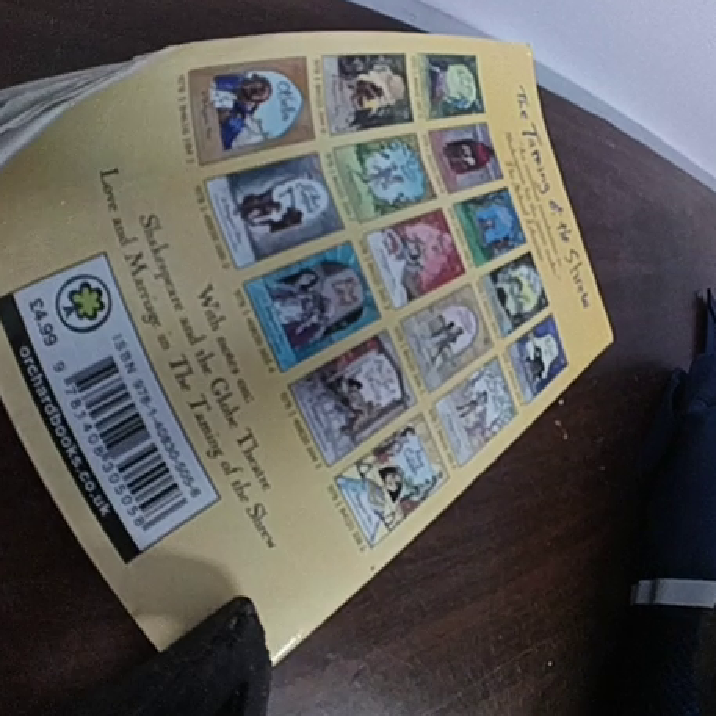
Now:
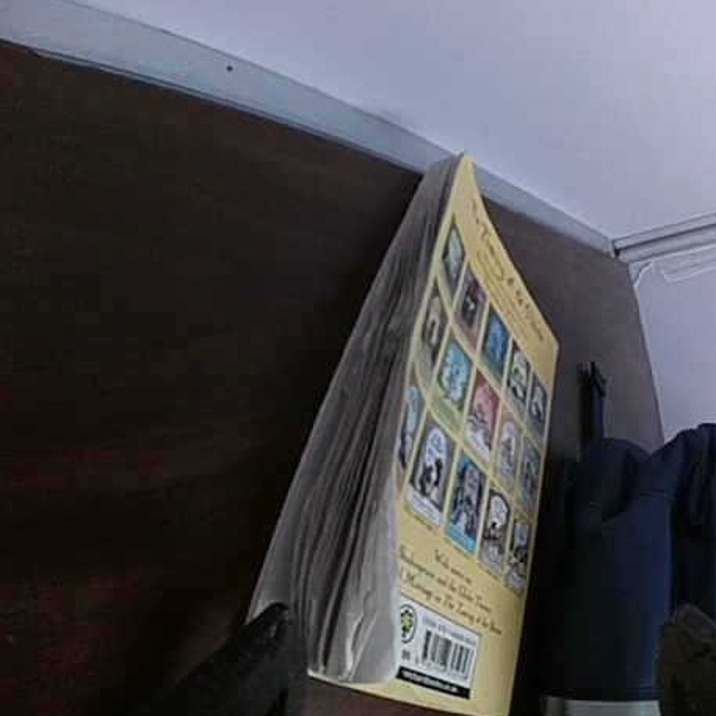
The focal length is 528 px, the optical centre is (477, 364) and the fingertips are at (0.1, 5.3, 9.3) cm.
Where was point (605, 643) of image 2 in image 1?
[703, 522]
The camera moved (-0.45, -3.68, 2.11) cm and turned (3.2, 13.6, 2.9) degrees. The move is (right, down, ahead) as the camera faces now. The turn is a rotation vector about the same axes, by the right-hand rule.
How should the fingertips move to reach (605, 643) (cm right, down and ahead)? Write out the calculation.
In image 1: (703, 522)
Lens distortion: too large to triangulate
Estimated depth: about 17.8 cm
Right of the camera: about 4.9 cm
Down from the camera: about 10.6 cm
Offset = (right, down, depth) - fingertips = (4.9, 10.6, 17.8) - (0.1, 5.3, 9.3) = (4.8, 5.3, 8.5) cm
If I closed now, would that point be between the fingertips? no
